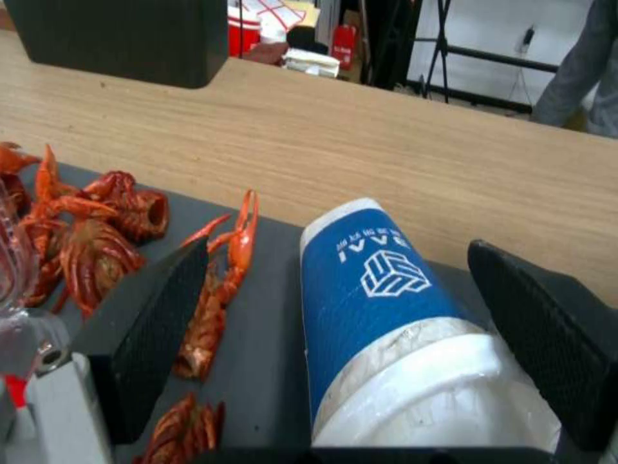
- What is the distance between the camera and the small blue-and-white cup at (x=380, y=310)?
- 10.8cm.
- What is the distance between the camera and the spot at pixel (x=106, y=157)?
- 28.2cm.
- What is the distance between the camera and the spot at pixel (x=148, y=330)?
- 8.0cm.
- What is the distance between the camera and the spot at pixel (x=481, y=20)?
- 209.0cm.
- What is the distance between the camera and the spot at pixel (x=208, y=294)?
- 17.1cm.
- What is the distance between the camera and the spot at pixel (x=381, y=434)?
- 8.4cm.
